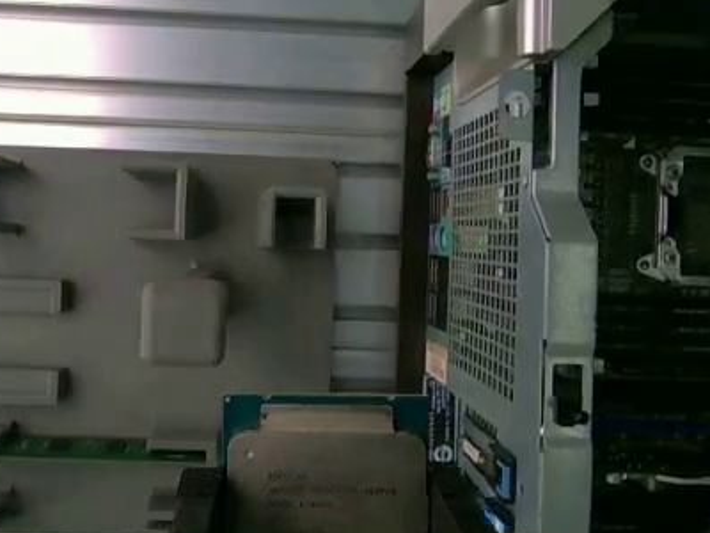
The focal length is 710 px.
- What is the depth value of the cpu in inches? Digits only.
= 6.0
